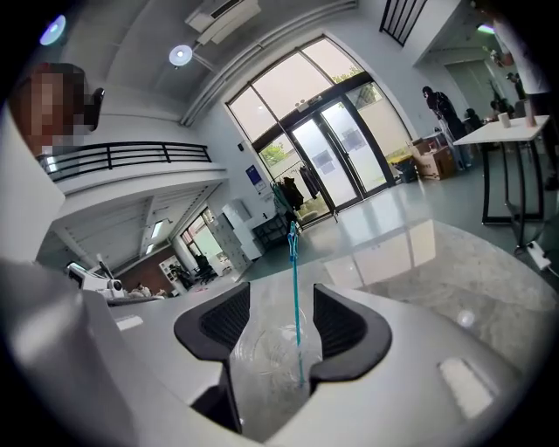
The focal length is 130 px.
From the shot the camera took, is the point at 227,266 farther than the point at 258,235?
Yes

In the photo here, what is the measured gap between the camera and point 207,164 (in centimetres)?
298.0

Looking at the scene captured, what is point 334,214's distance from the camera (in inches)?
111.48

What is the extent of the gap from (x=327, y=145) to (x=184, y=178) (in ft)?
10.65

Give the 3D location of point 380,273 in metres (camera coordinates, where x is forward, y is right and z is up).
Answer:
(0.268, 0.244, -0.135)

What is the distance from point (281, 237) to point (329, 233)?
52.93 inches

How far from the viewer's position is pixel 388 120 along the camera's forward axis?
2.06 meters

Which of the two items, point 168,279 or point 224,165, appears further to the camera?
point 168,279

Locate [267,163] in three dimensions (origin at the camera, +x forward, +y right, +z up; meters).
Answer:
(3.342, -0.364, 1.475)

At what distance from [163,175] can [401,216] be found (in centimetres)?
401.3

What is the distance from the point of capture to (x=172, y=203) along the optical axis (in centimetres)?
320.6

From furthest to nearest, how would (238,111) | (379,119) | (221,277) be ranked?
1. (221,277)
2. (238,111)
3. (379,119)

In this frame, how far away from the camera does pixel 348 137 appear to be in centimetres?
253.1

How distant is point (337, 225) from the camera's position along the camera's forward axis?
2.49 m

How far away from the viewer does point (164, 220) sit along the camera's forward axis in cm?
301.3

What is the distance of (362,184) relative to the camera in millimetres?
2758

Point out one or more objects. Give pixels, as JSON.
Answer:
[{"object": "cup", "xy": [270, 350]}, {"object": "stick", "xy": [293, 287]}]

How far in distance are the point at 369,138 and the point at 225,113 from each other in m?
3.74
